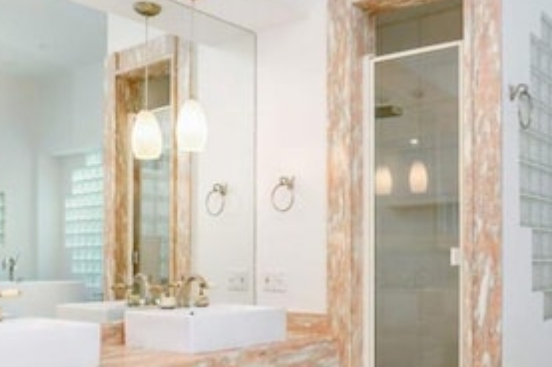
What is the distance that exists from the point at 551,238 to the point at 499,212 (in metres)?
0.72

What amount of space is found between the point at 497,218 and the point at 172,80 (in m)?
1.66

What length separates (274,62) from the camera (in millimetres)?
3527

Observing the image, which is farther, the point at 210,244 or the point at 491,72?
the point at 210,244

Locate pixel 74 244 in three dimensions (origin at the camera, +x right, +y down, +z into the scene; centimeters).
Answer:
(-82, 26, 280)

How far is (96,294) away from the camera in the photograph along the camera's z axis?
2.87 metres

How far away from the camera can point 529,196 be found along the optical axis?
292cm

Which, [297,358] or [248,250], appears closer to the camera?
[297,358]

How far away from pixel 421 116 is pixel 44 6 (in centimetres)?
170

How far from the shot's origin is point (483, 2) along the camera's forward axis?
2759mm

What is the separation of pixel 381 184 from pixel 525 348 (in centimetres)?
103

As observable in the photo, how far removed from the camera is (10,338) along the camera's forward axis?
208 cm

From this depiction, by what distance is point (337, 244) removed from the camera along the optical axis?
10.2ft

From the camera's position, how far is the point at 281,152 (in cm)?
343

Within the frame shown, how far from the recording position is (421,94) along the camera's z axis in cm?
315

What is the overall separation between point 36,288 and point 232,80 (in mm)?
1441

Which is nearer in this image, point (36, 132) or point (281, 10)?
point (36, 132)

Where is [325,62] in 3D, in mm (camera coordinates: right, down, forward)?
(255, -585, 3294)

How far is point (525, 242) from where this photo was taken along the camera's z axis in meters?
2.85

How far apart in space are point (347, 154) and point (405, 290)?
716 millimetres

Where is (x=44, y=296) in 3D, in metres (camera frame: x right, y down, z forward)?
(-0.91, 0.46, 2.69)
